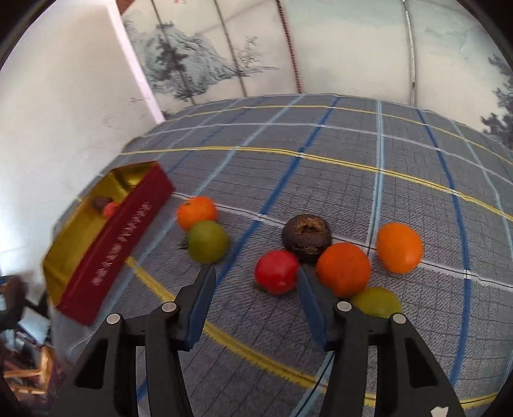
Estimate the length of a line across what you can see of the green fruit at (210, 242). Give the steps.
Physical size ≈ 3.2 cm
Edge pixels: (188, 242), (228, 242)
Size in pixels = 228 - 188 = 40 px
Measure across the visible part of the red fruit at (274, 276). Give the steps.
Physical size ≈ 3.0 cm
Edge pixels: (271, 294), (280, 250)
Size in pixels = √((280 - 271)² + (294 - 250)²) = 45 px
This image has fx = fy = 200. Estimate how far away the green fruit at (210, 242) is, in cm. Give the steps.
Distance = focal length · physical size / size in pixels = 200 · 3.2 / 40 = 16.0 cm
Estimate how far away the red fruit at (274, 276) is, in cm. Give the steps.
Distance = focal length · physical size / size in pixels = 200 · 3.0 / 45 = 13.3 cm
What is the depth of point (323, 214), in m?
0.172
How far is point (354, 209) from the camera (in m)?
0.166
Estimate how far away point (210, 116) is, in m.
0.485
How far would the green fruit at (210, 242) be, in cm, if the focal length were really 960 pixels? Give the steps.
Distance = focal length · physical size / size in pixels = 960 · 3.2 / 40 = 76.8 cm
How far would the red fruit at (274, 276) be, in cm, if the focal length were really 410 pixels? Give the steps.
Distance = focal length · physical size / size in pixels = 410 · 3.0 / 45 = 27.3 cm
